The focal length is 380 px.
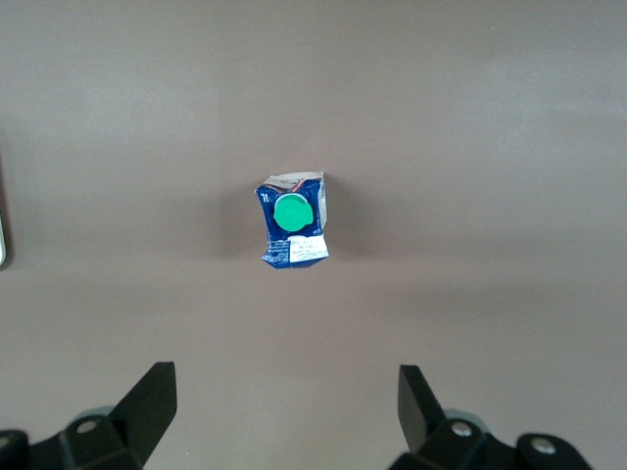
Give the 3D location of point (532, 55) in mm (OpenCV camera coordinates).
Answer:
(282, -236, 489)

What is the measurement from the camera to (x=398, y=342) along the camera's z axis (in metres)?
0.580

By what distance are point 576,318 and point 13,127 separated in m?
0.856

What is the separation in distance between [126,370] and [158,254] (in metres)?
0.203

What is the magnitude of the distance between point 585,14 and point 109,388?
86.4 centimetres

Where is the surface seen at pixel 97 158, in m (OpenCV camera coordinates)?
(-0.303, -0.109, 0.522)

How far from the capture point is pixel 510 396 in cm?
60.0

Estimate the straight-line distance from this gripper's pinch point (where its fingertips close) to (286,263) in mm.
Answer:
186

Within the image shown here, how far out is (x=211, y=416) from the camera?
2.009 feet

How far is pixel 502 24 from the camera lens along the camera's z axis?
1.579 feet

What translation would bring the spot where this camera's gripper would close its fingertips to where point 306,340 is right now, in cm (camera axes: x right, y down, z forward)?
(-0.4, 9.9, 41.7)

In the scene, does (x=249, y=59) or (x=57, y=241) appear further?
(x=57, y=241)

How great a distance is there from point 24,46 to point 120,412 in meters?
0.578

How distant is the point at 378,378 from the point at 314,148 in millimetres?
366

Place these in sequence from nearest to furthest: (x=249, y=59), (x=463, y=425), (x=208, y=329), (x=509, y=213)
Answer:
(x=463, y=425) → (x=249, y=59) → (x=509, y=213) → (x=208, y=329)

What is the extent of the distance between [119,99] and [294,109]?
236 millimetres

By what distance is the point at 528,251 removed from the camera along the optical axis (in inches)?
21.53

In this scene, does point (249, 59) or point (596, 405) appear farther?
point (596, 405)

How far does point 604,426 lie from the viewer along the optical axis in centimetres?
61.1

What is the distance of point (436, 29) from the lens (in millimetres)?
483

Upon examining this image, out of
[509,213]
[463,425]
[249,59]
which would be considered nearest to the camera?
[463,425]

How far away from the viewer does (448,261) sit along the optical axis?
551 millimetres

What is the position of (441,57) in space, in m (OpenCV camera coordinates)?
(0.163, -0.234, 0.490)

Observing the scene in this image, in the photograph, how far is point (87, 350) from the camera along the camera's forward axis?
0.587 metres

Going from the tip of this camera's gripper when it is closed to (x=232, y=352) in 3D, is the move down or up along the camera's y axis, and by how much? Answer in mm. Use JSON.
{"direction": "down", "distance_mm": 119}

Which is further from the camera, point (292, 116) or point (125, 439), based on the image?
point (292, 116)

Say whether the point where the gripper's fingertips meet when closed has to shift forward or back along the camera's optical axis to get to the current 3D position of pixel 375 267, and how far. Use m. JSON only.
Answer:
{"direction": "forward", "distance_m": 0.390}
